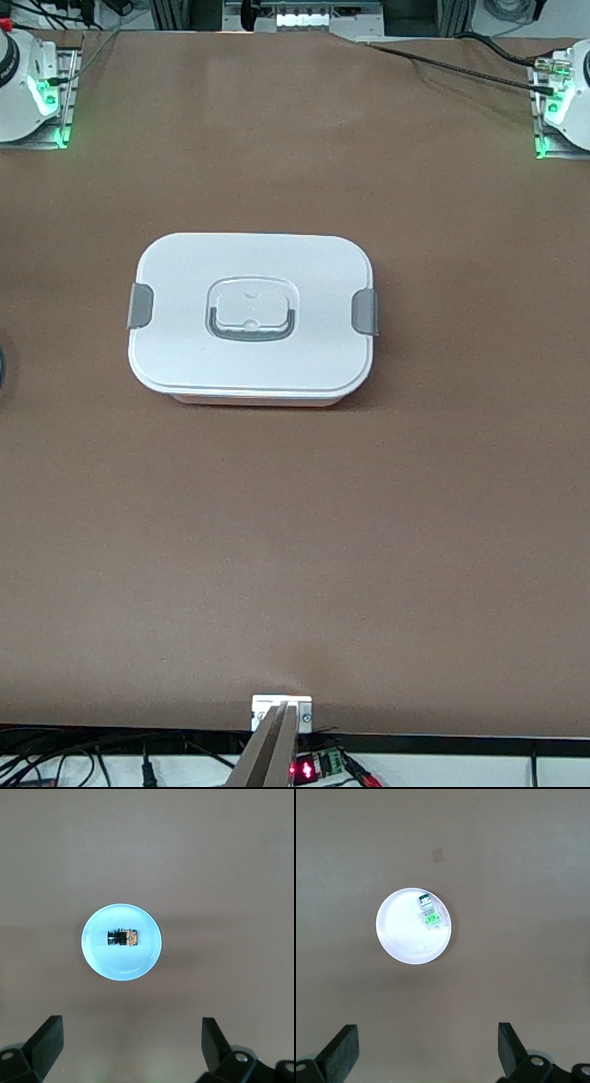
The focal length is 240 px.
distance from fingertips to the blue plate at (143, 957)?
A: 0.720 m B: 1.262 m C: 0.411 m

C: 0.411 m

